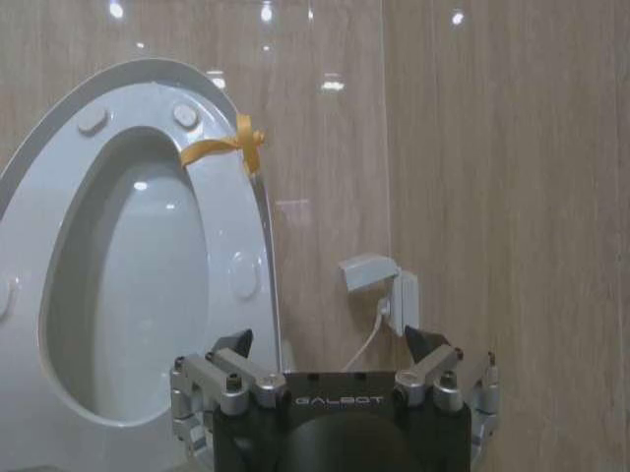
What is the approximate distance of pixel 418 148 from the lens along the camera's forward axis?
0.631m

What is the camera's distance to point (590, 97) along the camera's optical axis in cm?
28.2

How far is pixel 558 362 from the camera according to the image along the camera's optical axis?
1.032 ft

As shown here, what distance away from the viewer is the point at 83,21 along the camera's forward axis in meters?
0.713

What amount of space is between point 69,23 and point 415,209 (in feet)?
2.706

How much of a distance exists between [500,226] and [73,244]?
22.28 inches

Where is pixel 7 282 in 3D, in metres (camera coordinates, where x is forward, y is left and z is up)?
(0.379, 0.373, -0.038)

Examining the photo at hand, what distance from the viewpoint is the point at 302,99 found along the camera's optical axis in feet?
2.488

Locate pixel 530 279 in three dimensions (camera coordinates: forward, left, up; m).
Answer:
(0.352, -0.238, -0.033)

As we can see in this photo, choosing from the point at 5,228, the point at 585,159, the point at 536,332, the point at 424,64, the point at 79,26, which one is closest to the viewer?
the point at 585,159

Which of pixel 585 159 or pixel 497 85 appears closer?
pixel 585 159

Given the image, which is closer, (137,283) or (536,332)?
(536,332)

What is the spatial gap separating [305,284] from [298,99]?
329mm

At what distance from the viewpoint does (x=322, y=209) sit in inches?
29.12

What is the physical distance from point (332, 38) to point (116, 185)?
0.551 m

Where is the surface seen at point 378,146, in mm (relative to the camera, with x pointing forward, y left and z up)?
(761, -146, 170)

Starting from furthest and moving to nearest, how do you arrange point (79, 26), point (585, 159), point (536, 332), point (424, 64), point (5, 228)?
point (79, 26) > point (424, 64) > point (5, 228) > point (536, 332) > point (585, 159)

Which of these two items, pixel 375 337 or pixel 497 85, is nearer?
pixel 497 85

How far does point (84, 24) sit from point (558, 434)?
100.8 cm

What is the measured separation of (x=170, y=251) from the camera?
0.472m

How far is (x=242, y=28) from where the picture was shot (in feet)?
2.482

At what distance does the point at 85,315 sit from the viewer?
0.439 metres

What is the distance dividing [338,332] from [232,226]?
0.380m
